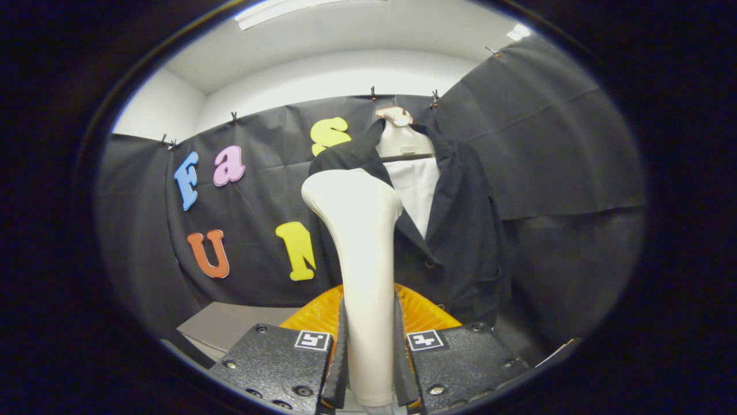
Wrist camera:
Between the black jacket near (460, 231) and the spot at pixel (251, 187), which is nearer the lens? Use a full sentence.
Answer:
In the comparison between the spot at pixel (251, 187) and the black jacket near (460, 231), the closer to the camera is the black jacket near (460, 231).
Would you say the white shirt near (418, 190) is behind the spot at pixel (288, 302), depth-wise, from the camera's view?
Answer:
No.
Which is closer to the camera if you compare the spot at pixel (359, 112) and the pale mannequin torso near (403, 138)? Use a full sentence.
Answer:
Of the two, the spot at pixel (359, 112) and the pale mannequin torso near (403, 138), the one nearest the camera is the pale mannequin torso near (403, 138).
What's the extra depth of the spot at pixel (279, 288) beyond the spot at pixel (463, 290) (centimeters)? Use a full sentence.
Answer:
From the viewpoint, the spot at pixel (279, 288) is farther than the spot at pixel (463, 290) by approximately 39.5 centimetres.
Find the depth of the spot at pixel (289, 222). (Unit: centimeters) Use a full sentence.
Answer:
The depth at the spot at pixel (289, 222) is 75.4 centimetres.
Camera-to-spot at pixel (379, 79) range (centimeters)? Use a full sentence.
Answer:
Measured from the camera, the spot at pixel (379, 79) is 87.7 centimetres away.
